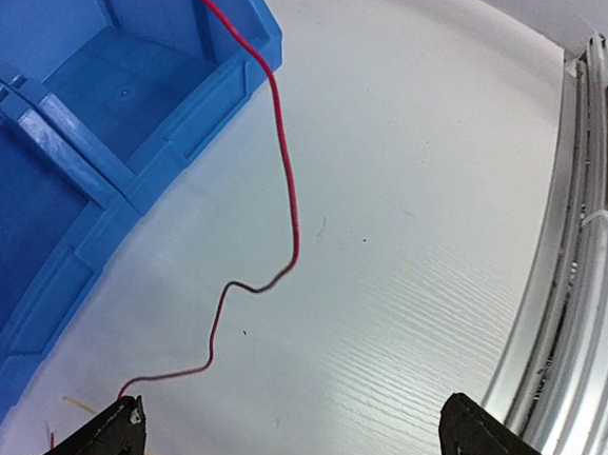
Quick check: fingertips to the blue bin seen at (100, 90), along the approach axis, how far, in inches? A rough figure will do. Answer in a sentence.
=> The remaining forward travel before the fingers are even with the blue bin seen at (100, 90) is 9in.
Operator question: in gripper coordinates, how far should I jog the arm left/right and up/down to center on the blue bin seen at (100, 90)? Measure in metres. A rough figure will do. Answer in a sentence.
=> The in-plane displacement from the gripper axis to the blue bin seen at (100, 90) amounts to 0.17m left and 0.09m up.
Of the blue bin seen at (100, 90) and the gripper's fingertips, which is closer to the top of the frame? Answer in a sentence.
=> The blue bin seen at (100, 90) is nearer the top of the frame than the gripper's fingertips.
